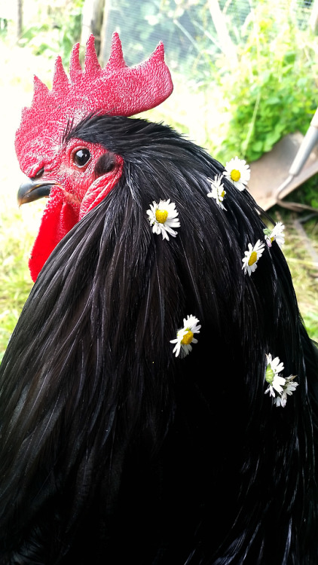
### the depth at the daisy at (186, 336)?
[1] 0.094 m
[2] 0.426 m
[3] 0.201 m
2

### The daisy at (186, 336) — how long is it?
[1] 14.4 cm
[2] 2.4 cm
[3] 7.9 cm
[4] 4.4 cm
2

